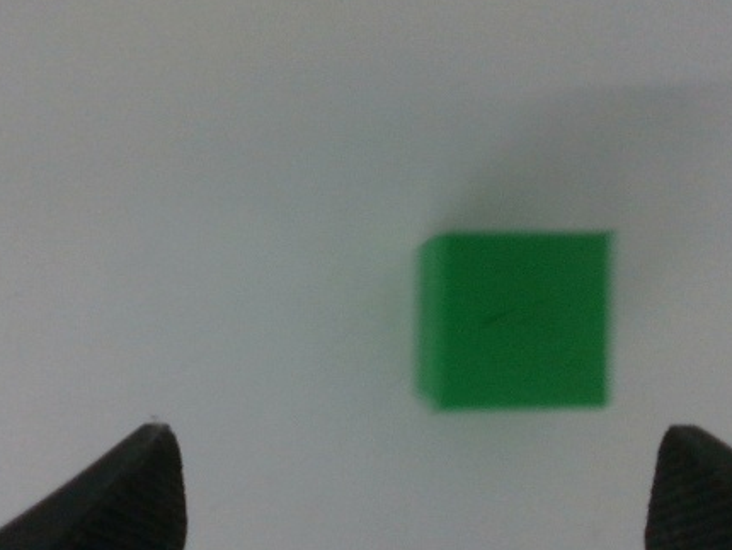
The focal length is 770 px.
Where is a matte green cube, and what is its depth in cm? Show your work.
Pixel: (511, 285)
Edges: (514, 234), (514, 407)
Size in the image = 407 - 234 = 173 px
Real size ≈ 4.8 cm
Distance = focal length × real size / size in the image = 770 × 4.8 / 173 = 21.4 cm
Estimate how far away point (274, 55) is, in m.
0.266
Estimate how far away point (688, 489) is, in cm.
10.5
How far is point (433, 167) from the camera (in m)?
0.268
